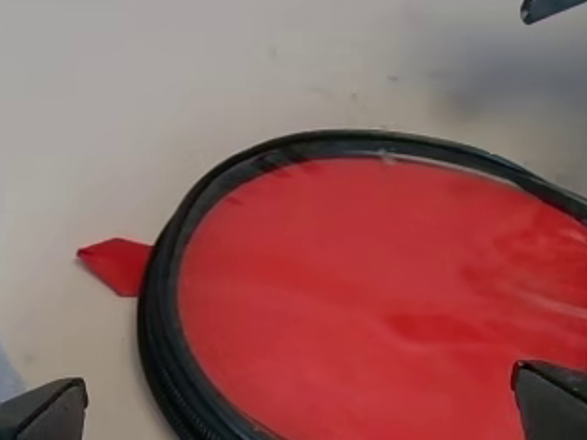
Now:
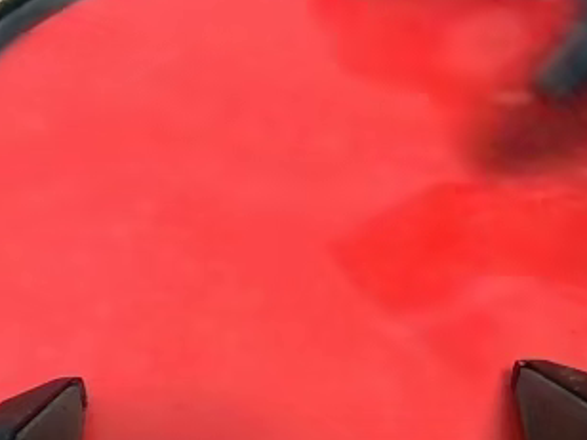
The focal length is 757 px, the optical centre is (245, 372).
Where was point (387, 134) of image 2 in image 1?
[461, 308]
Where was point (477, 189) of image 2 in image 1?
[511, 345]
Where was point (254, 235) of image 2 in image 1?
[390, 360]
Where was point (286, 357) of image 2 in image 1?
[411, 429]
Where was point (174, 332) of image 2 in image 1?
[350, 410]
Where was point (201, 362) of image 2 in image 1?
[366, 428]
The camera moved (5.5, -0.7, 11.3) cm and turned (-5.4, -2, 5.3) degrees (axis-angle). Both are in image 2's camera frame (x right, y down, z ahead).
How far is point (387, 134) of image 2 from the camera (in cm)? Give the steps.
In image 1: (461, 308)
Lens distortion: small
Without the rotation = (461, 308) rotated by (5.4, 2, -5.3) degrees = (483, 213)
Parallax in x = 483 − 387 = 96 px
Pixels from centre = 483 − 245 = 238 px
Depth = (focal length × move right − pixels from centre × move ahead) / parallax = (757 × 5.5 − 238 × 11.3) / 96 = (4163.5 − 2689.4) / 96 = 1474.1 / 96 = 15.4 cm
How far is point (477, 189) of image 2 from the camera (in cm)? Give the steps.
In image 1: (511, 345)
Lens distortion: small
Without the rotation = (511, 345) rotated by (5.4, 2, -5.3) degrees = (537, 246)
Parallax in x = 537 − 477 = 60 px
Pixels from centre = 537 − 245 = 292 px
Depth = (focal length × move right − pixels from centre × move ahead) / parallax = (757 × 5.5 − 292 × 11.3) / 60 = (4163.5 − 3299.6) / 60 = 863.9 / 60 = 14.4 cm
